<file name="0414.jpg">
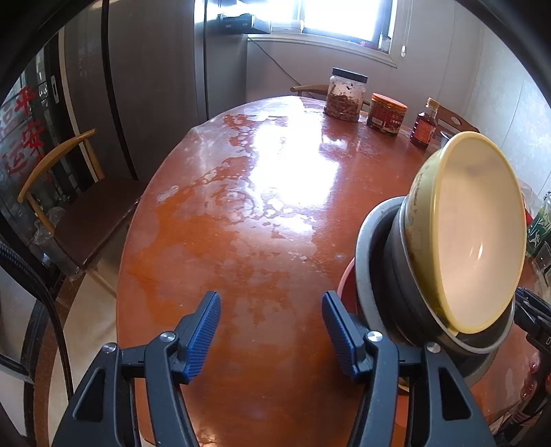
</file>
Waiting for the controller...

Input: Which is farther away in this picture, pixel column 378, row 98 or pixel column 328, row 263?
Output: Pixel column 378, row 98
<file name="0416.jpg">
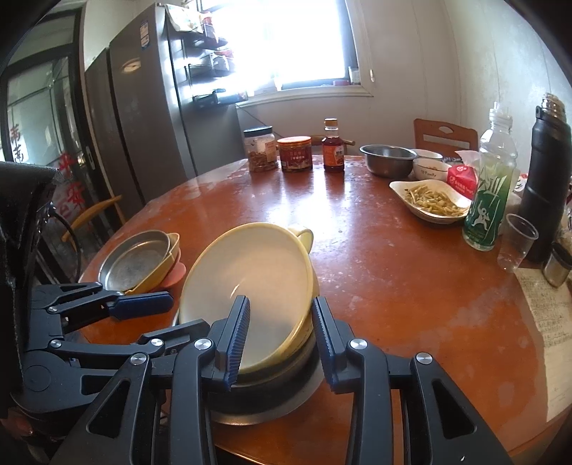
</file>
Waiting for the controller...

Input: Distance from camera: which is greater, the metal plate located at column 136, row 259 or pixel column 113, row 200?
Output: Pixel column 113, row 200
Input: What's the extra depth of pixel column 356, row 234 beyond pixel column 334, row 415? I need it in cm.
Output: Approximately 19.6 cm
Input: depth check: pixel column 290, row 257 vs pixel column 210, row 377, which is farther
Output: Pixel column 290, row 257
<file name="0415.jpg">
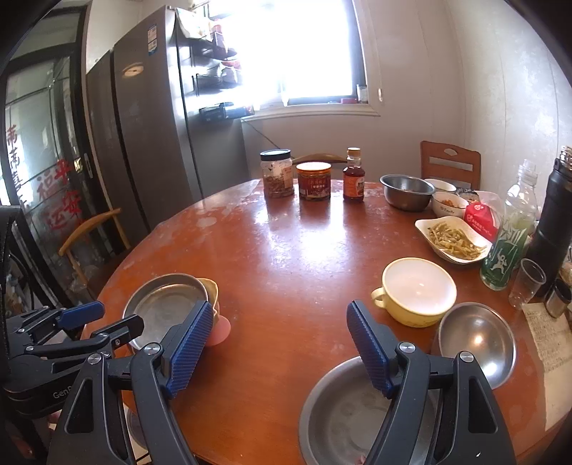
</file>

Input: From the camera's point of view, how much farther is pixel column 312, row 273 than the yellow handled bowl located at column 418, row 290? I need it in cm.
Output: Approximately 8.9 cm
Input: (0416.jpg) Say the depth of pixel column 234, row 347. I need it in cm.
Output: Approximately 8.0 cm
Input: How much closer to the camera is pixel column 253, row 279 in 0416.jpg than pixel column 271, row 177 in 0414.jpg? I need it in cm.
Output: 8.5 cm
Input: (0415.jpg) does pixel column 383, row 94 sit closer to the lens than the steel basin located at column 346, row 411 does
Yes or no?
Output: No
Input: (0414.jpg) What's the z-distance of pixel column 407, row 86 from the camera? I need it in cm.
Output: Approximately 86.9 cm
